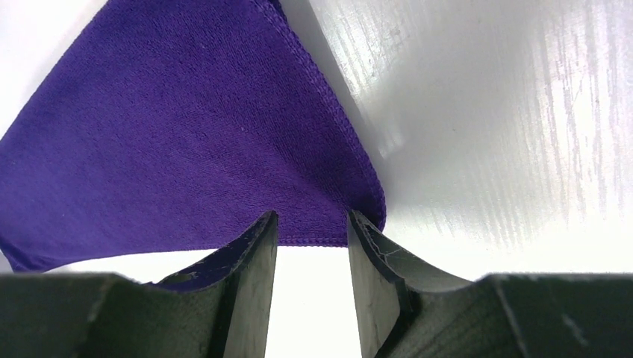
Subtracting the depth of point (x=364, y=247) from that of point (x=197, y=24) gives 1.5 in.
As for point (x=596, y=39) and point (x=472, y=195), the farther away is point (x=472, y=195).
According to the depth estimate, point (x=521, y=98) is 4.0 in from the camera.
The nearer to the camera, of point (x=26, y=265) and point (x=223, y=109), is point (x=223, y=109).
